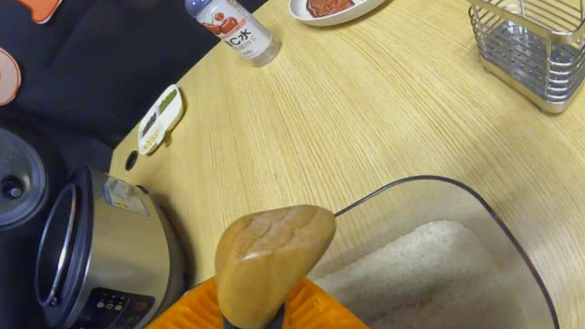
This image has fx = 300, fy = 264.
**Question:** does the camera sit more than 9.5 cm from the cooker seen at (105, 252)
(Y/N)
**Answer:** Y

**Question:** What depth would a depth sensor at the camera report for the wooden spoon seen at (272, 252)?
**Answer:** around 8.7 cm

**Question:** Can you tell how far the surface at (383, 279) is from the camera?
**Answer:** around 20.6 cm

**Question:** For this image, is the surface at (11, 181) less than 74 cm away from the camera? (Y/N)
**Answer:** Y

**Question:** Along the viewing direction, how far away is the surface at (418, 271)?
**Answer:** around 19.3 cm

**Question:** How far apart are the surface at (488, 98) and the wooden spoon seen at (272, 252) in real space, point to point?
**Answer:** around 24.7 cm

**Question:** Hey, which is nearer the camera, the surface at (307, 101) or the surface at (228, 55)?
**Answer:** the surface at (307, 101)

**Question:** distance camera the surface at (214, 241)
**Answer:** around 35.5 cm

